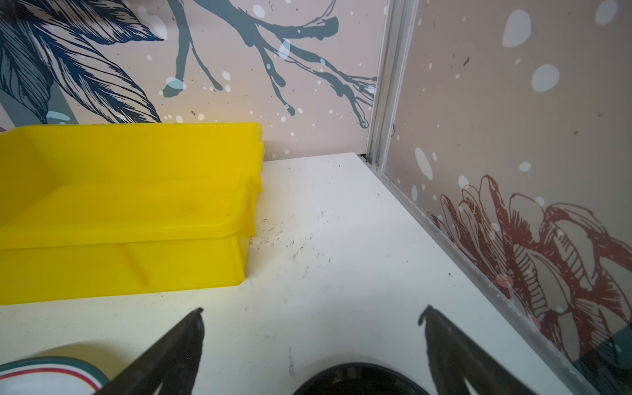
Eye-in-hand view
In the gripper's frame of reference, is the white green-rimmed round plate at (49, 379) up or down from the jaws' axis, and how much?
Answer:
down by 11.8 centimeters
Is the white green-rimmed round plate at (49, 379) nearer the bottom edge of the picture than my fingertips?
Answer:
yes
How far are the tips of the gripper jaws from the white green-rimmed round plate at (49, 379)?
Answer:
about 24.8 centimeters
